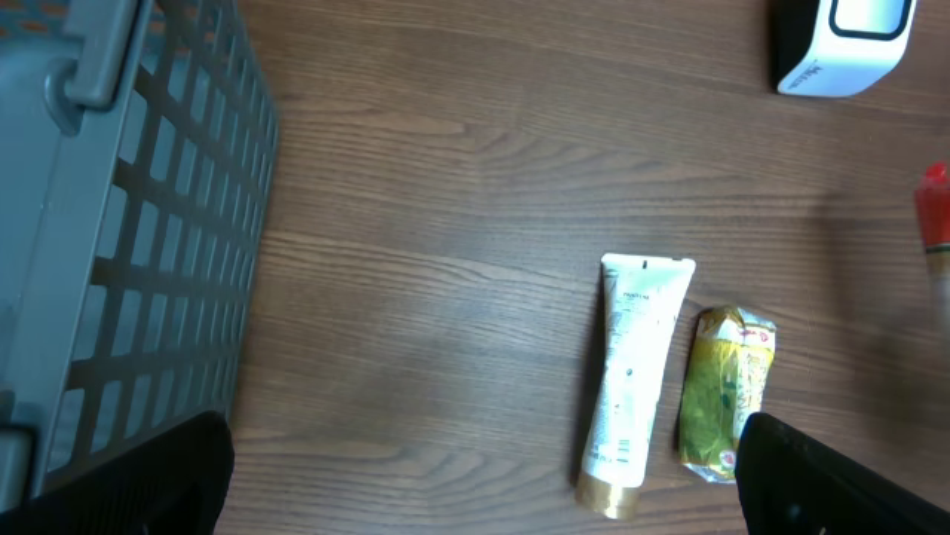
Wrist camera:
How far forward until the jaws are level with the tube seen at column 644, row 280? Roughly is fine.
28 cm.
For the next grasp on the tube seen at column 644, row 280, shift left or shift right?
Right.
